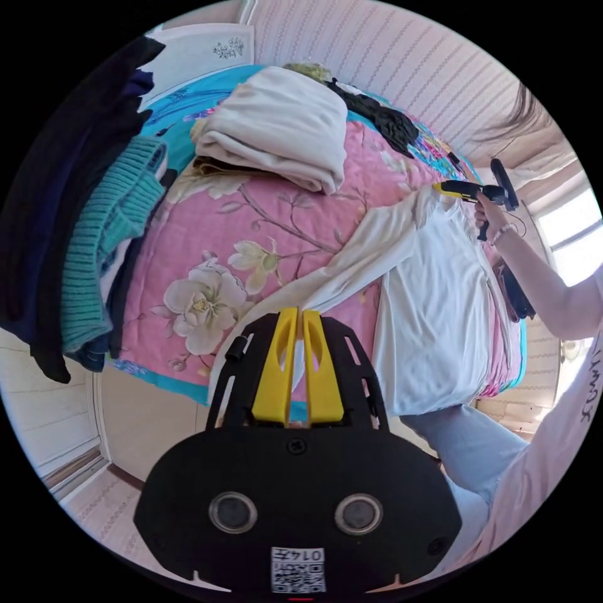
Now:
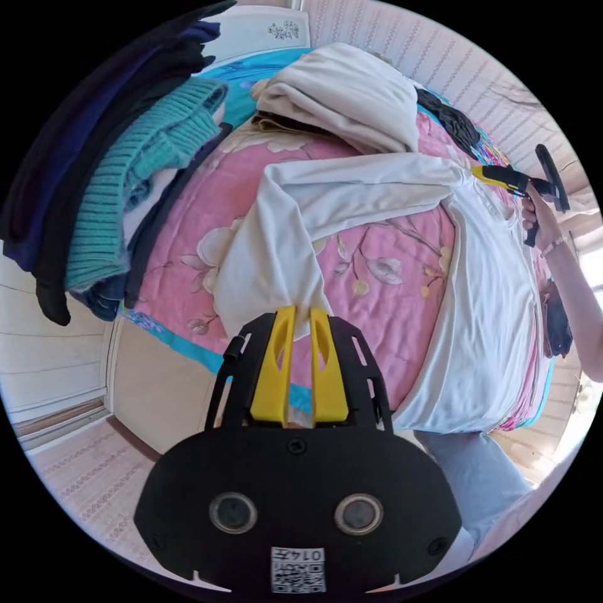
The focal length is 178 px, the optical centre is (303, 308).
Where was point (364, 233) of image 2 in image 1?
[299, 262]
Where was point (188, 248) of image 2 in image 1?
[156, 300]
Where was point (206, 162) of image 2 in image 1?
[158, 215]
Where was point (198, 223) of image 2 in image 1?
[160, 276]
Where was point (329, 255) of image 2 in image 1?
[271, 288]
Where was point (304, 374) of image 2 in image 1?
hidden
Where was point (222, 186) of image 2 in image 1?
[174, 240]
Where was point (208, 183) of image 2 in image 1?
[162, 237]
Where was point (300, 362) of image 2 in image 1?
hidden
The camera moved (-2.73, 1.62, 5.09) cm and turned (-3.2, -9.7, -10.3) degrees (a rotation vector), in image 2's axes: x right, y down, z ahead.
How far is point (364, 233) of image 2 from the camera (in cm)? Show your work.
Same point in image 1: (299, 262)
Lens distortion: too large to triangulate
Estimated depth: about 21.4 cm
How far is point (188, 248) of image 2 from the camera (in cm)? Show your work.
Same point in image 1: (156, 300)
Lens distortion: too large to triangulate
Estimated depth: about 19.4 cm
